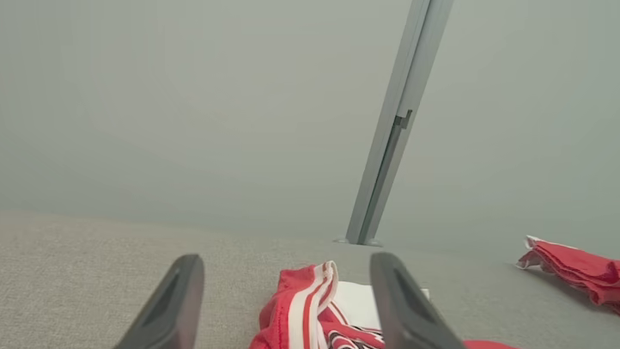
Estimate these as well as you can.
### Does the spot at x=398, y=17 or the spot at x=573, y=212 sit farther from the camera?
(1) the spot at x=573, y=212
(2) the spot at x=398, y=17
1

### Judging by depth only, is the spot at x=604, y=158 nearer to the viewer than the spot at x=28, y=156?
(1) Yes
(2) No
2

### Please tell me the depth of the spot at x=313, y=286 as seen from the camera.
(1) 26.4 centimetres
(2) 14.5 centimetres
1

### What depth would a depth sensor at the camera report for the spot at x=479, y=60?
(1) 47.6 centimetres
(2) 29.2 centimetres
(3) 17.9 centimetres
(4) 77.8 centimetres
4

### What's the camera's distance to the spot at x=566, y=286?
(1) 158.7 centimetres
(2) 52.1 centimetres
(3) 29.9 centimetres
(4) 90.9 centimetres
2

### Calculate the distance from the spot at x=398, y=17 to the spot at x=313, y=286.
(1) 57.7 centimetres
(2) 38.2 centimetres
1

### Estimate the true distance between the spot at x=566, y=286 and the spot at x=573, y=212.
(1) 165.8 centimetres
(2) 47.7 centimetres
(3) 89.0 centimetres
2

